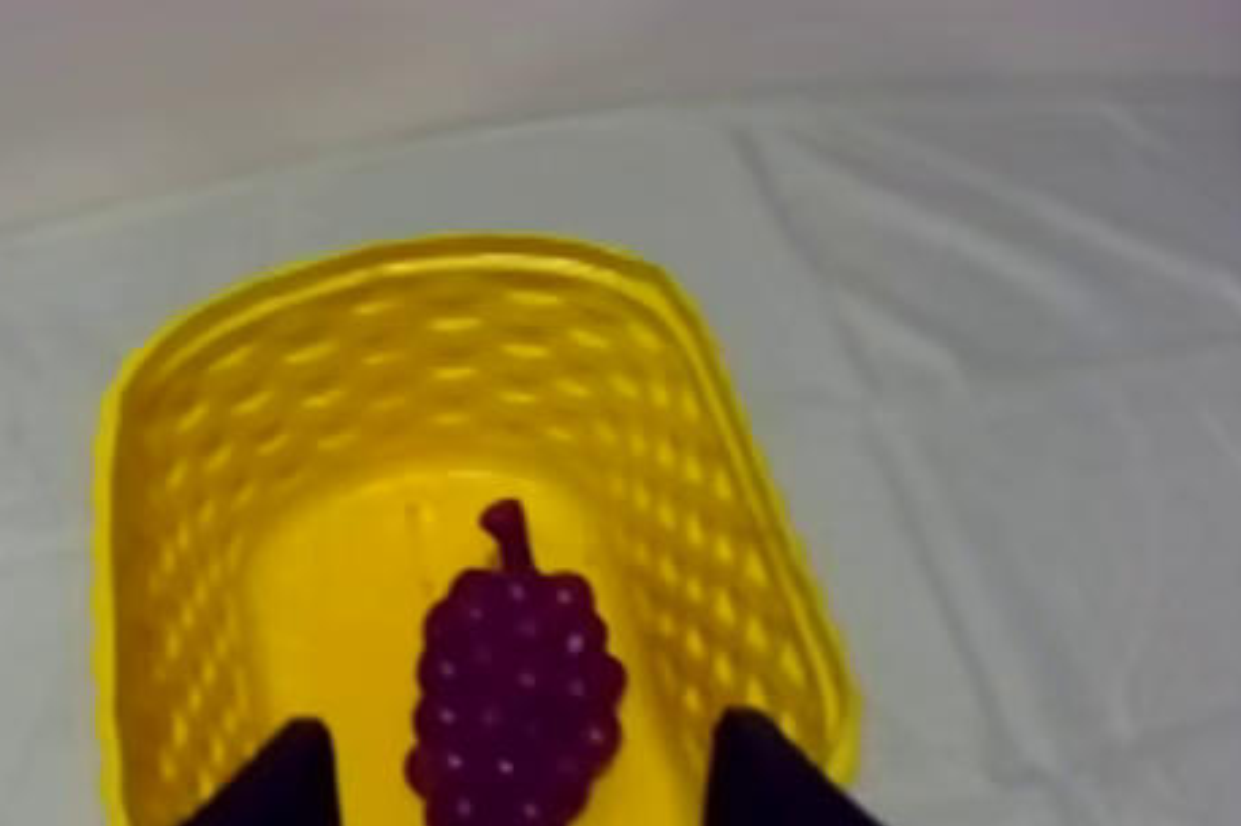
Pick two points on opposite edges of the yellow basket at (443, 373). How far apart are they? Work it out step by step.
Physical size ≈ 18.1 cm
Edges: (98, 666), (807, 577)
Apparent size = √((807 - 98)² + (666 - 577)²) = 715 px
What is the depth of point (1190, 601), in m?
0.377
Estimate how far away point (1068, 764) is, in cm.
34.2
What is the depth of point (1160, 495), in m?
0.404
